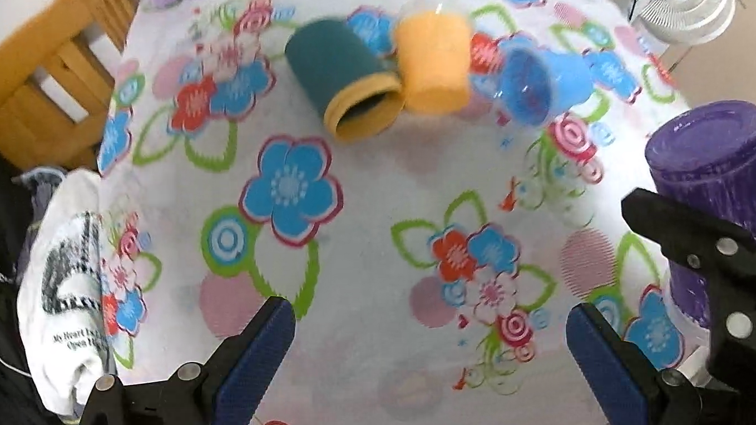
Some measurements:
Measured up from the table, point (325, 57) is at 5.3 cm.
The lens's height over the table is 25.1 cm.
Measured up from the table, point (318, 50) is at 5.2 cm.
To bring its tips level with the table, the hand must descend 11.7 cm.
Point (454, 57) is 5.4 cm above the table.
